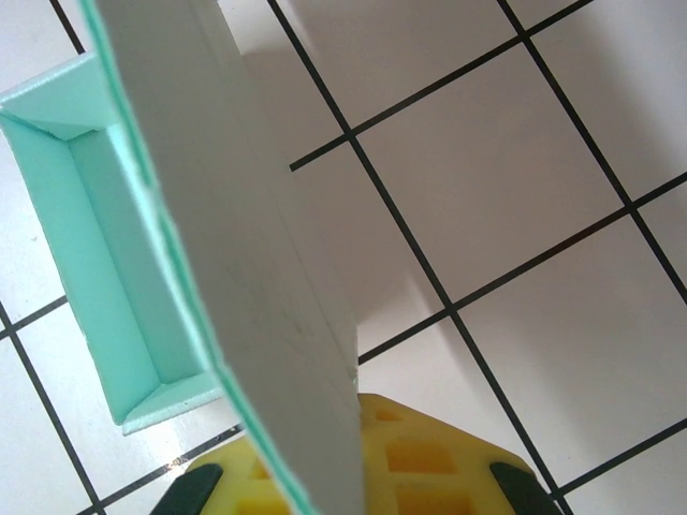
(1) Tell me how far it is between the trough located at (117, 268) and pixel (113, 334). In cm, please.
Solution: 3.5 centimeters
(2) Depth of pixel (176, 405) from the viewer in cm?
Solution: 17.5 centimeters
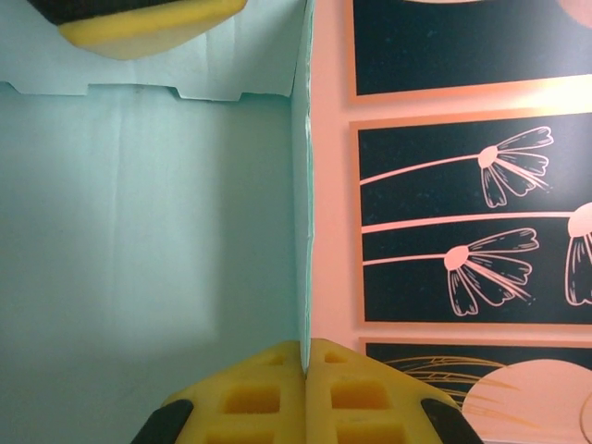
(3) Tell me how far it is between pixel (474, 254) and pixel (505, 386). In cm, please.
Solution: 25.8 centimeters
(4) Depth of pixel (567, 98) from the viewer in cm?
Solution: 43.2 centimeters
